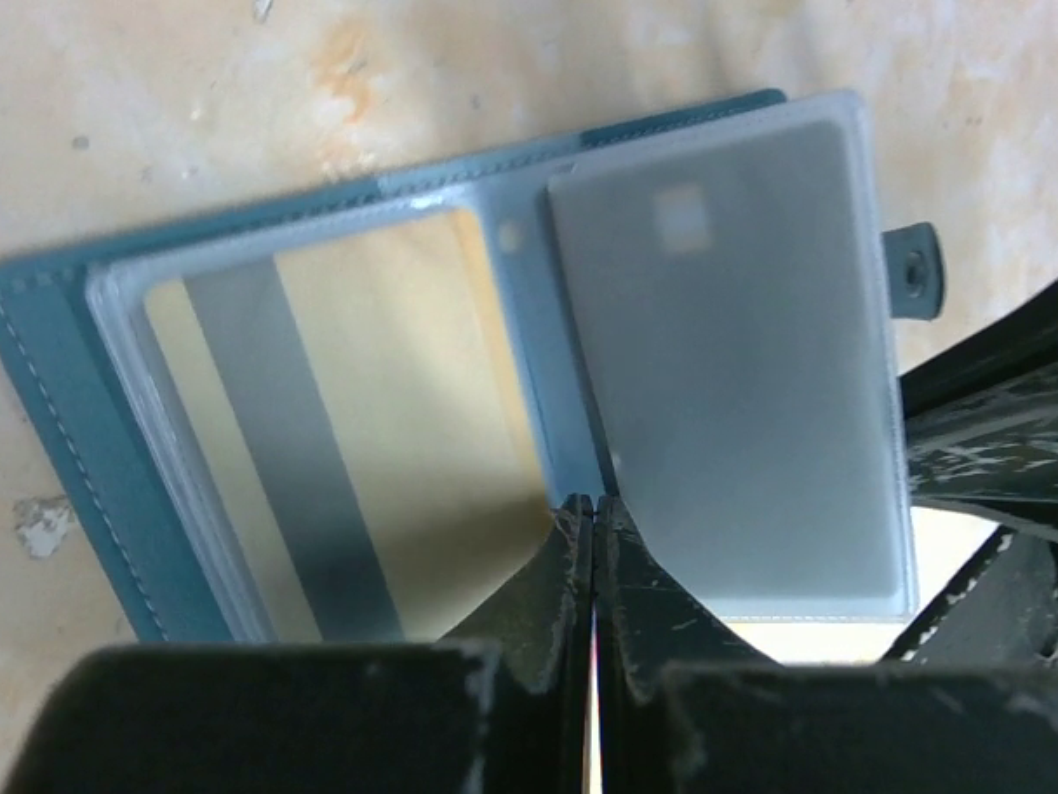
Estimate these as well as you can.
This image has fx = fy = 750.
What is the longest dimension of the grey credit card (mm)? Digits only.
90

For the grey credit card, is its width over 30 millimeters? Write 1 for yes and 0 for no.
1

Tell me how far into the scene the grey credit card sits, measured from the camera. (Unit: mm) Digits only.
120

